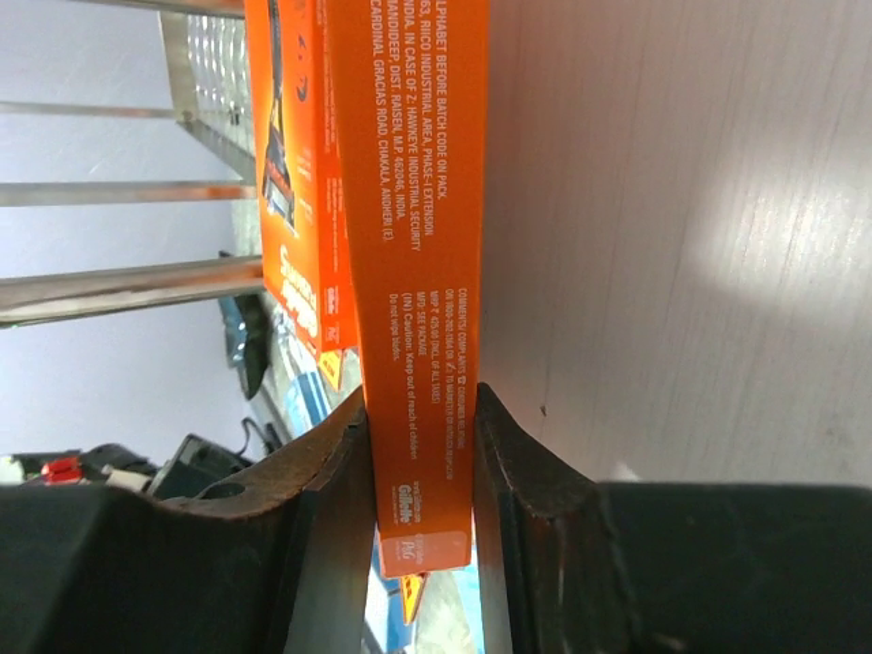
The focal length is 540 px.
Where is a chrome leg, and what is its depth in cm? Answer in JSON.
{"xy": [49, 299], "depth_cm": 28.2}
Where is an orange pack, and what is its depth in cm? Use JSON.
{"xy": [410, 57], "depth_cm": 7.9}
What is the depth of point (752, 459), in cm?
10.5
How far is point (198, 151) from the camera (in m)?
0.803
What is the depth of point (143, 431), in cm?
94.1
